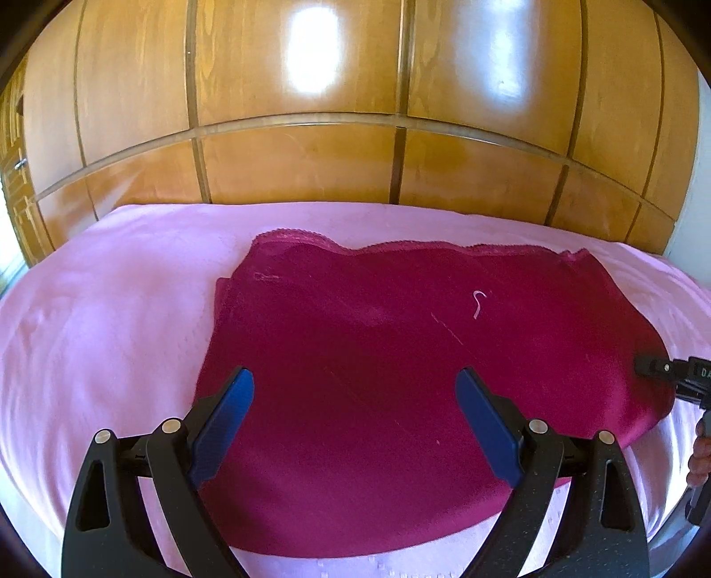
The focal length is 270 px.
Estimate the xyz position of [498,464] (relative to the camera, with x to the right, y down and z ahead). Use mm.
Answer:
(47, 56, 69)

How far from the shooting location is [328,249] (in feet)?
0.83

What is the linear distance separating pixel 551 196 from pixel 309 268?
59.6cm

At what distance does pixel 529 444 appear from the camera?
0.206 feet

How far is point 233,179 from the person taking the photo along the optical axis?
477mm

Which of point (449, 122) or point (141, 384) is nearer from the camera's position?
point (141, 384)

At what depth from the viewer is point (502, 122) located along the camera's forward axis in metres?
0.40

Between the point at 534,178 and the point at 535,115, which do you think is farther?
the point at 534,178

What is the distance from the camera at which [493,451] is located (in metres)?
0.07

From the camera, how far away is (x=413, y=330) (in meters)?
0.20

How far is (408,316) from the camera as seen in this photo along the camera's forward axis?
204 millimetres

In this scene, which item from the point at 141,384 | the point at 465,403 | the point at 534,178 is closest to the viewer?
the point at 465,403

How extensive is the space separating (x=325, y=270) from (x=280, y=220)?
0.21m

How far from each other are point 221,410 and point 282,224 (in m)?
0.34

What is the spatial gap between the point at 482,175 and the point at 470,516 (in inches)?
21.97

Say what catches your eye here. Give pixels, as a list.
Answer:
- small pale thread (478, 305)
- pink bedspread (111, 334)
- garment (422, 356)

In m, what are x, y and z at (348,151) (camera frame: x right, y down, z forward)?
(-0.015, -0.265, 0.459)

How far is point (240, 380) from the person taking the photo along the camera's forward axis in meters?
0.10
